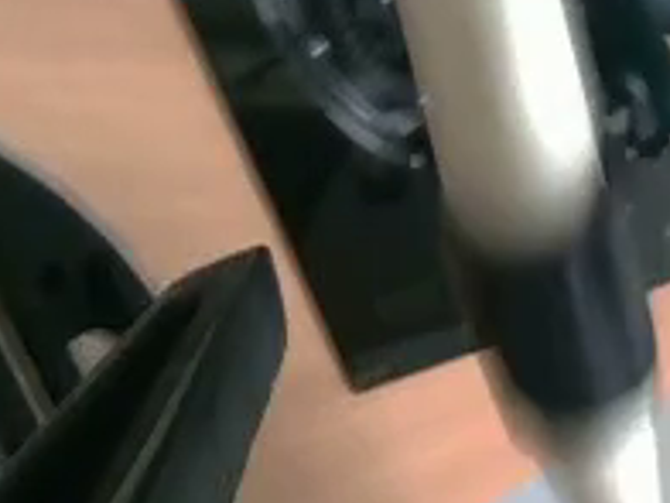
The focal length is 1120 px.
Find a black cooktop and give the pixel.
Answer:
(336, 111)

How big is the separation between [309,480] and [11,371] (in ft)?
1.161

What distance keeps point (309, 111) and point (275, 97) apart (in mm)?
31

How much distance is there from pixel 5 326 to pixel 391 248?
497mm

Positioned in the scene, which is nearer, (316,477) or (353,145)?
(316,477)

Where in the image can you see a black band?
(555,319)

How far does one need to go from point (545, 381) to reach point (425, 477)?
54.9 centimetres

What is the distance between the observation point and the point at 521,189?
0.351 feet

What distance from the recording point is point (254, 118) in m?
0.673

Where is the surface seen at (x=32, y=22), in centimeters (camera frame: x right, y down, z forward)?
(-13.6, -10.6, 57.8)

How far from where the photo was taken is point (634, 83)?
1.052m

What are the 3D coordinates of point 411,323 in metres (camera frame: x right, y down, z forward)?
(0.049, 0.045, 0.710)

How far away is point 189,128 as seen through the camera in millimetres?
625

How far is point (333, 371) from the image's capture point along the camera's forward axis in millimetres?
626

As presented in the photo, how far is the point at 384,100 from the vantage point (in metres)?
0.783

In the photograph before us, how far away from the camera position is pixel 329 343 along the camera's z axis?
0.636 meters

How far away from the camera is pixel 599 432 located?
0.119 meters
